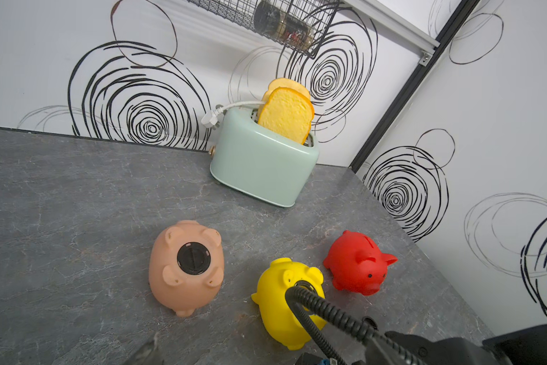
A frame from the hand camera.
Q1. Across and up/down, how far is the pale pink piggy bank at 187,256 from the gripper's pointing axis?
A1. Left: 3.9 inches, down: 4.1 inches

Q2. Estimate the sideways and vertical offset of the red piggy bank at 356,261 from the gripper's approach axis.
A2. Right: 6.9 inches, down: 7.6 inches

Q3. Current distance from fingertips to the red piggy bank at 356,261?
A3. About 15.7 inches

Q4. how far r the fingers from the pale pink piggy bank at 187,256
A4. About 9.6 inches

